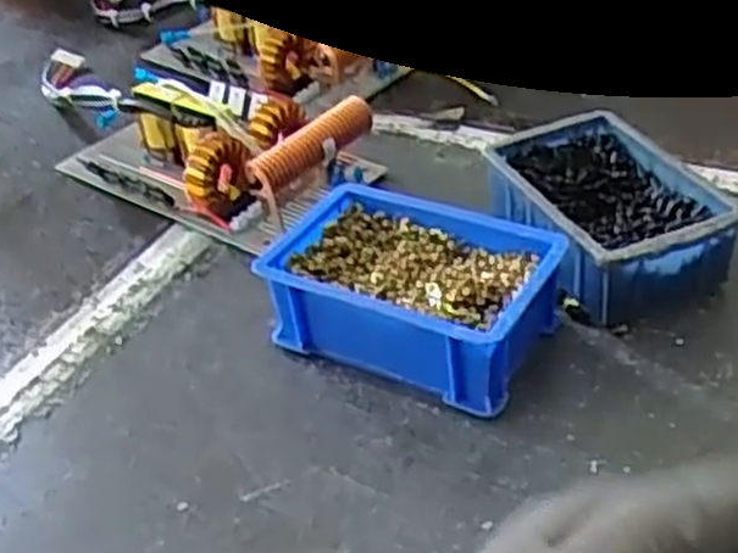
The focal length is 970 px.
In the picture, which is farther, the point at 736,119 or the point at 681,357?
the point at 736,119

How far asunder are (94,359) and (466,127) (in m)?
0.343

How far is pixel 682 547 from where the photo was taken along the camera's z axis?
0.219 meters

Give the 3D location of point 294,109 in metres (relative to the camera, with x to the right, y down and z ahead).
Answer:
(-0.054, -0.122, 0.706)

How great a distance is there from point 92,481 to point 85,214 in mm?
280

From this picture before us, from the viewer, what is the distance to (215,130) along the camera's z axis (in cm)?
68.5

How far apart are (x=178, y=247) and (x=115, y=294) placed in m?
0.059

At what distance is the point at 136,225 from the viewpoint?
0.699 m

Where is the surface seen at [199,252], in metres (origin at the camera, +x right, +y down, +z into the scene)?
(-0.112, -0.016, 0.643)

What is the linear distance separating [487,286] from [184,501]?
0.614 feet

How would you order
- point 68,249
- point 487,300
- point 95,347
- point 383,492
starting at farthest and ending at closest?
point 68,249, point 95,347, point 487,300, point 383,492

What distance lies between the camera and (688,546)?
220 mm

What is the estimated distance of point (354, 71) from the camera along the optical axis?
0.851 metres

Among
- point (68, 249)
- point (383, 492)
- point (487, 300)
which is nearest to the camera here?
point (383, 492)

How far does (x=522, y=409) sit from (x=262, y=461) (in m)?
0.134

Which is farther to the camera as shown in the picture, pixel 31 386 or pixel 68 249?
pixel 68 249

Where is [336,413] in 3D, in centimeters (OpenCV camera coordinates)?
(-1.7, 7.2, 50.8)

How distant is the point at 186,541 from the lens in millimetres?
446

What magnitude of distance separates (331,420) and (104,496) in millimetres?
117

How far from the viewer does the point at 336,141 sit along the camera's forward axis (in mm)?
657

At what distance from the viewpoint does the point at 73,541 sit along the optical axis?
45.1 cm

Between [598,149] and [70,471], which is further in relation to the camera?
[598,149]

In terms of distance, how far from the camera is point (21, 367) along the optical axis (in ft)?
1.845
